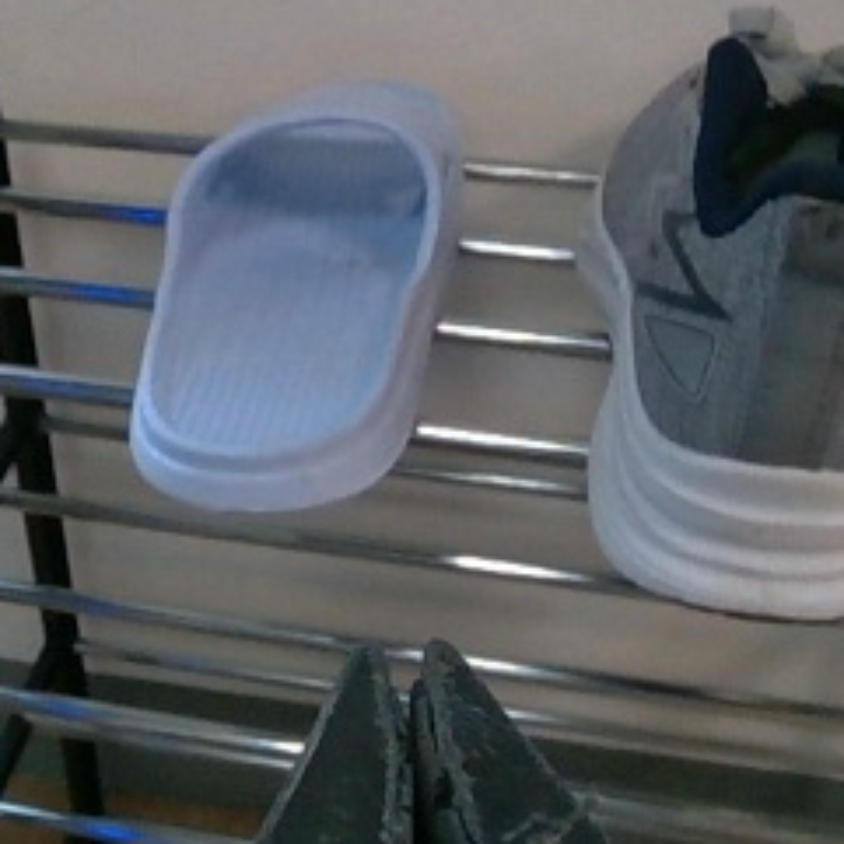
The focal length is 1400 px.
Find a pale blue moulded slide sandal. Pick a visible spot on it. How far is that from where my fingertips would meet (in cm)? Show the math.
Where the fingertips would meet: pixel (400, 686), depth ≈ 10.0 cm
Pale blue moulded slide sandal: pixel (316, 218), depth ≈ 49.7 cm
Forward = object depth - fingertip depth = 49.7 - 10.0 = 39.7 cm
Right of the fingertips ≈ 0.1 cm
Down from the fingertips ≈ -7.7 cm
Straight-line distance = √(forward² + right² + down²) = √(39.7² + 0.1² + (-7.7)²) = 40.4 cm
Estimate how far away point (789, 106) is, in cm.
40.6
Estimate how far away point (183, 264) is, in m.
0.46
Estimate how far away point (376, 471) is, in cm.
39.2
